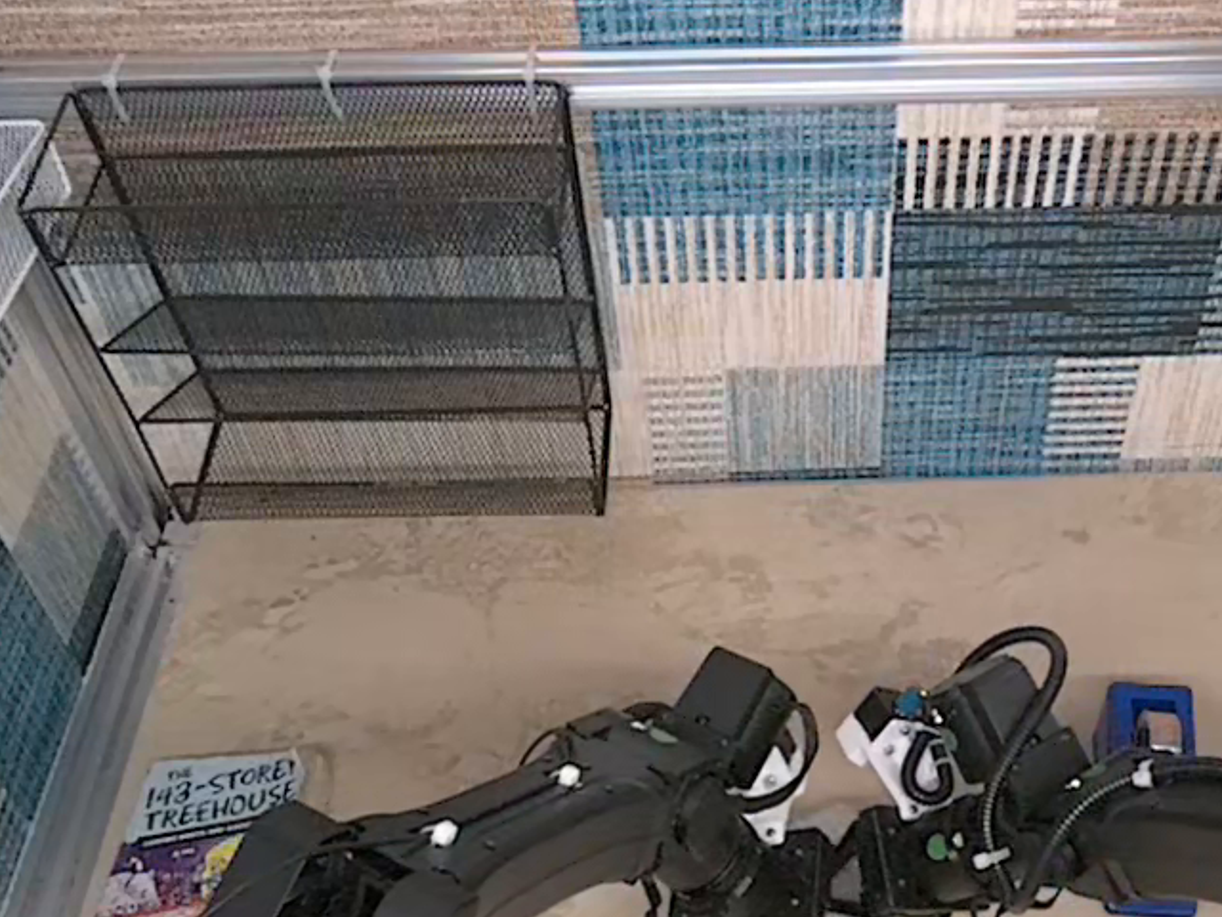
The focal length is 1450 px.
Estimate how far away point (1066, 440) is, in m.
1.248
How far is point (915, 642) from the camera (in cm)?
113.4
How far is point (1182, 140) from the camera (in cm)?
103.0
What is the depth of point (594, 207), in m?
1.062
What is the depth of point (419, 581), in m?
1.171
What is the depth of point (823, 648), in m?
1.121
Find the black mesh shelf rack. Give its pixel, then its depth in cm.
(373, 298), 112.6 cm
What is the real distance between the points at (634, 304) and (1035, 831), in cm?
57.2
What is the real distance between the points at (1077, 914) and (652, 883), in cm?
32.3
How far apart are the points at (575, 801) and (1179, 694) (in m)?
0.522
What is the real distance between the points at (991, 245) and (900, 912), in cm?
52.2
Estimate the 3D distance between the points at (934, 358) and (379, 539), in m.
0.484
